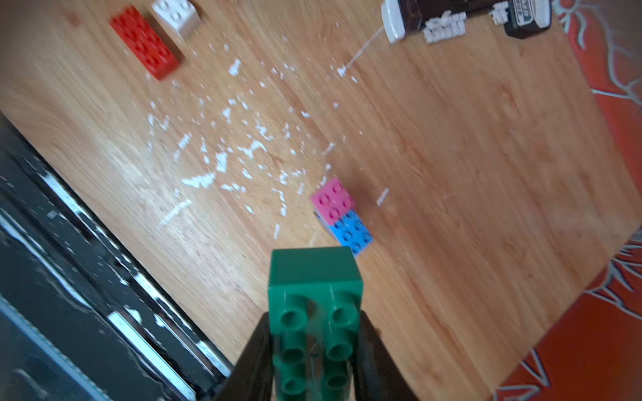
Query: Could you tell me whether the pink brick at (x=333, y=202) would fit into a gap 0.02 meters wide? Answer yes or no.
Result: no
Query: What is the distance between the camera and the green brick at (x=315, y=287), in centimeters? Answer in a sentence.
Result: The camera sees the green brick at (x=315, y=287) at a depth of 7.4 centimeters.
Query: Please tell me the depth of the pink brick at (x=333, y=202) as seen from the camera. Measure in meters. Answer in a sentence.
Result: The z-distance from the camera to the pink brick at (x=333, y=202) is 0.222 meters.
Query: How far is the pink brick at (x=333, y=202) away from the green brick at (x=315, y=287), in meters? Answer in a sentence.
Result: The distance from the pink brick at (x=333, y=202) to the green brick at (x=315, y=287) is 0.151 meters.
